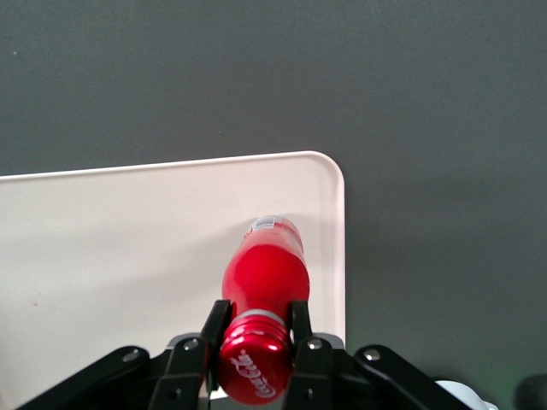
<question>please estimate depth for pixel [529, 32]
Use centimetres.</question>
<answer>About 29.2 cm</answer>
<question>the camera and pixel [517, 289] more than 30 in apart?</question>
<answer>No</answer>
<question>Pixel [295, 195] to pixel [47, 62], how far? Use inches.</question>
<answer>About 9.2 in</answer>
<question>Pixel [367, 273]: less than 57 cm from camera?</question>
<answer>Yes</answer>
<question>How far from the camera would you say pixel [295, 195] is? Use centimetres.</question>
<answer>About 31.6 cm</answer>
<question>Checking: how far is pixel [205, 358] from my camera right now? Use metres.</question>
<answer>About 0.108 m</answer>
